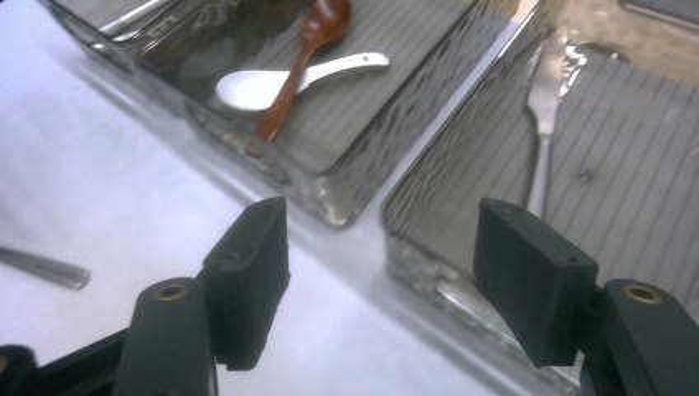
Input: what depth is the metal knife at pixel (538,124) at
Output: Close to 25.4cm.
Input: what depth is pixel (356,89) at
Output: Close to 28.6cm.
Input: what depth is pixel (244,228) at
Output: Close to 8.4cm.
